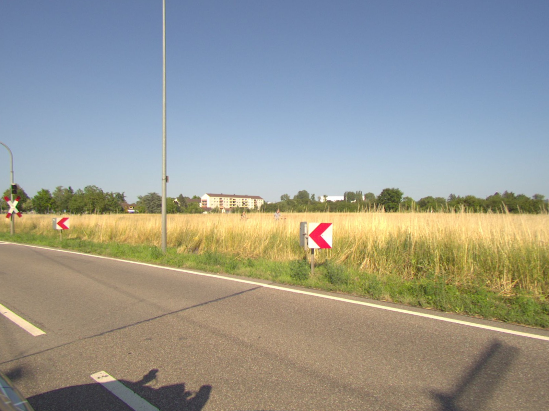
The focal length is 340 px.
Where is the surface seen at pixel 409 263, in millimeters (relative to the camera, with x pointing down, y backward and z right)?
(1131, -6983, 2715)

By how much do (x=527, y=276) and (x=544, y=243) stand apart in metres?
0.74

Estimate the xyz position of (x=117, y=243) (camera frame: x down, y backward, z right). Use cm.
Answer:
(153, -1399, -652)

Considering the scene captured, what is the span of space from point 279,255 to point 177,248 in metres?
4.25

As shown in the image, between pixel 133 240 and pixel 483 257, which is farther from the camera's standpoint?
pixel 133 240

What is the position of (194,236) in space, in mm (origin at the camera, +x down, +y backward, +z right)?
(1071, -12102, -2862)

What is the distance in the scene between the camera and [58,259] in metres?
10.2

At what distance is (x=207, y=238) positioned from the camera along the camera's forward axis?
10940 mm

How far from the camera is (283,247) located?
9.47m

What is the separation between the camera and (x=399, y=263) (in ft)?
23.2

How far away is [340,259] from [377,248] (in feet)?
2.80

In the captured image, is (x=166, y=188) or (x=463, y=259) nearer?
(x=463, y=259)

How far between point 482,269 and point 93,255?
11.1m

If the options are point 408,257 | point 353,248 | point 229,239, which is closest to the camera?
point 408,257

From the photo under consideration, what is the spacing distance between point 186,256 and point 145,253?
5.98 ft

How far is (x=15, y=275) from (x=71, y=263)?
1.87m

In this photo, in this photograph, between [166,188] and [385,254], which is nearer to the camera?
[385,254]

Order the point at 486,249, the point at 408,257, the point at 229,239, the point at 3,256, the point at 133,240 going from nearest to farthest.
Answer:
the point at 486,249, the point at 408,257, the point at 229,239, the point at 3,256, the point at 133,240

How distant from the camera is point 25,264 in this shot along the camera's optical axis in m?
9.20

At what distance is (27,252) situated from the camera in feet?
39.7

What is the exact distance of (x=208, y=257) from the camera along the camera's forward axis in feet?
32.1

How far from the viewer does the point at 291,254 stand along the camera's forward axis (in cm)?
889

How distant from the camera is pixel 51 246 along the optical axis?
13.8m
